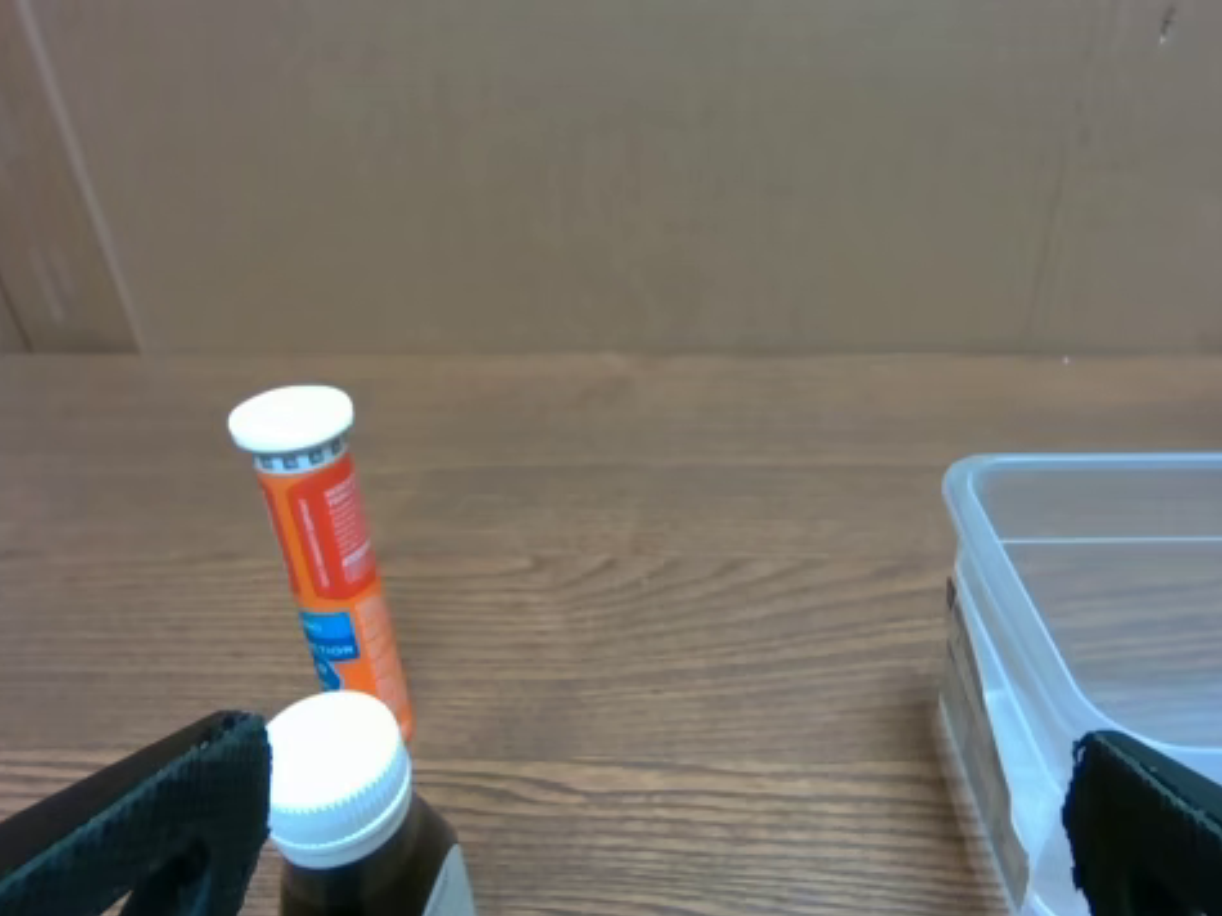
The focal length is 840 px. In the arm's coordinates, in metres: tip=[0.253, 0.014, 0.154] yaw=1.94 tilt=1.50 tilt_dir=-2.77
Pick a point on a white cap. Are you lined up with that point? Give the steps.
White cap: pixel (340, 780)
Where the gripper would land if lowered straight down: below the image
Offset right in the image ≈ -0.063 m
Offset up in the image ≈ 0.044 m
Image right, in the arm's axes = (cos(yaw), sin(yaw)) = (cos(1.94), sin(1.94)) = (-0.361, 0.933)
Image up, in the arm's axes = (-sin(yaw), cos(yaw)) = (-0.933, -0.361)
Move = offset right · image right + offset up · image up = -0.063 · (-0.361, 0.933) + 0.044 · (-0.933, -0.361) = (-0.018, -0.075) m
New position = tip + move = (0.253, 0.014) + (-0.018, -0.075) = (0.235, -0.061) m
Length of the move = √((-0.018)² + (-0.075)²) = 0.077 m
Lined up (within 0.02 m)? 0.077 ≥ 0.02, so no
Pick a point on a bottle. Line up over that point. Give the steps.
Bottle: pixel (374, 873)
Where the gripper would land if lowered straight down: below the image
Offset right in the image ≈ -0.058 m
Offset up in the image ≈ 0.038 m
Image right, in the arm's axes = (cos(yaw), sin(yaw)) = (cos(1.94), sin(1.94)) = (-0.361, 0.933)
Image up, in the arm's axes = (-sin(yaw), cos(yaw)) = (-0.933, -0.361)
Move = offset right · image right + offset up · image up = -0.058 · (-0.361, 0.933) + 0.038 · (-0.933, -0.361) = (-0.015, -0.068) m
New position = tip + move = (0.253, 0.014) + (-0.015, -0.068) = (0.238, -0.054) m
Length of the move = √((-0.015)² + (-0.068)²) = 0.070 m
Lined up already (within 0.02 m)? 0.070 ≥ 0.02, so no
